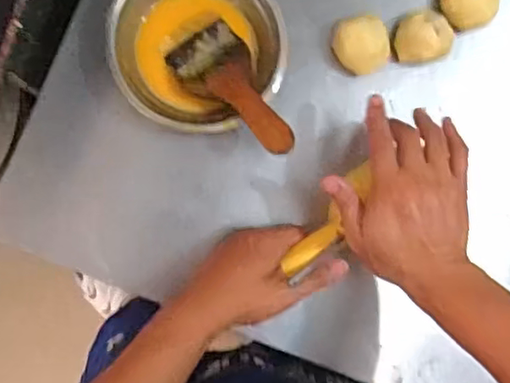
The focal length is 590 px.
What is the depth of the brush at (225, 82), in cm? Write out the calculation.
Opposite edges: (193, 33), (284, 154)
Real size across the view ≈ 14.5 cm
Apparent size = √((284 − 193)² + (154 − 33)²) = 151 px
Depth = focal length × real size ÷ apparent size = 590 × 14.5 ÷ 151 = 56.7 cm
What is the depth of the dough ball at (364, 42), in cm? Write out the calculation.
Opposite edges: (330, 46), (391, 46)
Real size across the view ≈ 6.3 cm
Apparent size = 391 − 330 = 61 px
Depth = focal length × real size ÷ apparent size = 590 × 6.3 ÷ 61 = 60.9 cm
